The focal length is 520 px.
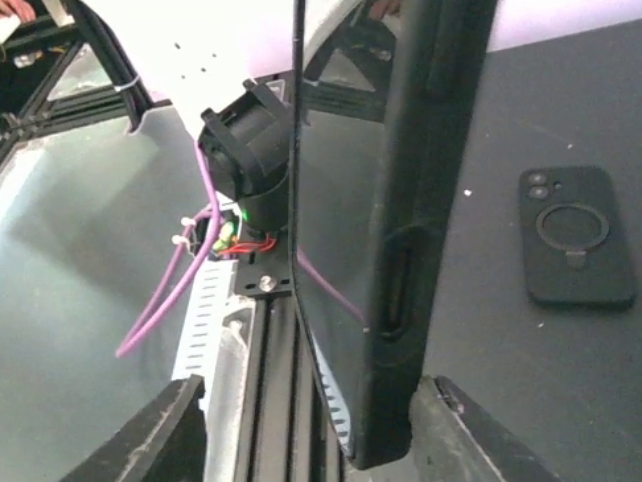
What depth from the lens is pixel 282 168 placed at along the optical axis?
45.1cm

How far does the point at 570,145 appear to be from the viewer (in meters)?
0.520

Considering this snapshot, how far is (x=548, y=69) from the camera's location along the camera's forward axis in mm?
610

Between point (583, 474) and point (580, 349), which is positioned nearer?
point (583, 474)

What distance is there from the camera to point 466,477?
6.5 centimetres

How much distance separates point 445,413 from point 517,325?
35.5 centimetres

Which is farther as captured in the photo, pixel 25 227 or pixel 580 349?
pixel 25 227

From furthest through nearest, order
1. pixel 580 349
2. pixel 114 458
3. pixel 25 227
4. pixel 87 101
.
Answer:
pixel 87 101 → pixel 25 227 → pixel 580 349 → pixel 114 458

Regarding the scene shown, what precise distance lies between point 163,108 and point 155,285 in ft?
1.209

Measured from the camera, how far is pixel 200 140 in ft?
1.462

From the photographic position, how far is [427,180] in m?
0.075

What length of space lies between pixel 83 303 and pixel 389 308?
534mm

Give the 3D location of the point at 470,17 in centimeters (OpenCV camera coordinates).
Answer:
(1.8, -2.7, 6.3)

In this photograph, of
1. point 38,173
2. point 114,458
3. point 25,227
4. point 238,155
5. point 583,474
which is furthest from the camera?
point 38,173

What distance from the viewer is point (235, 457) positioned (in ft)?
1.284

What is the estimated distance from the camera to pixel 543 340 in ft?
1.293

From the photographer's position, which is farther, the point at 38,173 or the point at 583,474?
the point at 38,173

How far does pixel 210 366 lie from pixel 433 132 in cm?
41.5

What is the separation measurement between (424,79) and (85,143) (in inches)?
32.46

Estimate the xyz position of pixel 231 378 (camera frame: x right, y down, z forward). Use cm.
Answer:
(-7.6, 11.6, 43.8)

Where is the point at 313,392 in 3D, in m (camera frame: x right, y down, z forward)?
(-0.006, 0.120, 0.412)

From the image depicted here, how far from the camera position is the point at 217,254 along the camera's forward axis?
523 millimetres

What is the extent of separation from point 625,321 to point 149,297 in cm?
42.1
